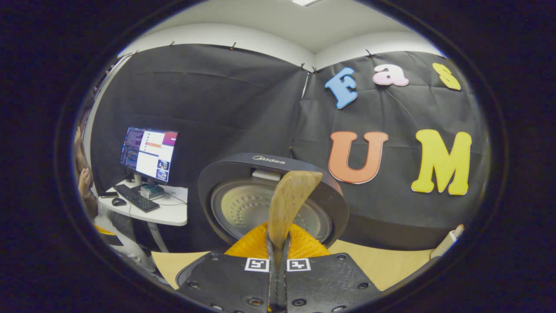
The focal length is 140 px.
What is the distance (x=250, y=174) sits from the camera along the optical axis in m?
0.14

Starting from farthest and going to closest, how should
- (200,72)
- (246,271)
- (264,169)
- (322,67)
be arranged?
(322,67)
(200,72)
(264,169)
(246,271)

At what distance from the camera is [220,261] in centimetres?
6.2

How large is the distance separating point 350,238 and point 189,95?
5.240ft

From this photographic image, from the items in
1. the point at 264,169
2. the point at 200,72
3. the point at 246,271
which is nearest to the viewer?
the point at 246,271

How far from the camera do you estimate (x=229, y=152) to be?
0.95m

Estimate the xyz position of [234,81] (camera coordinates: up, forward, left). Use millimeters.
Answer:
(847, 952, 360)

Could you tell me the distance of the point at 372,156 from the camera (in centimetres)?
60.2

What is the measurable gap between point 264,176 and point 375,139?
2.398ft

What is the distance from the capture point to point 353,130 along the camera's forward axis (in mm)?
723

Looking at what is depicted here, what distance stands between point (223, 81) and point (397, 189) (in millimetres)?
1455

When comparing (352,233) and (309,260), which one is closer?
(309,260)

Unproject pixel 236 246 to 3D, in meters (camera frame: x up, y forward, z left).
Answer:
(-0.066, 0.089, 0.030)

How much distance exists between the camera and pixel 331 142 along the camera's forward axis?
2.726ft

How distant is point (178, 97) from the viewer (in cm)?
81.7

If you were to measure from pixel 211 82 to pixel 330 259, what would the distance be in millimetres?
1374

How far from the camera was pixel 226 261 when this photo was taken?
0.06 metres

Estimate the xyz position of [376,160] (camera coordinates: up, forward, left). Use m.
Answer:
(0.049, 0.581, -0.493)

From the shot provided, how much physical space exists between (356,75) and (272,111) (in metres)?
0.76

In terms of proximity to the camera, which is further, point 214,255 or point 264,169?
point 264,169

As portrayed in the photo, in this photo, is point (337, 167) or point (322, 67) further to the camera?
point (322, 67)

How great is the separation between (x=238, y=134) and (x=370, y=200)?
0.95 m

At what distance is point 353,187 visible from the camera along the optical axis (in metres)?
0.65
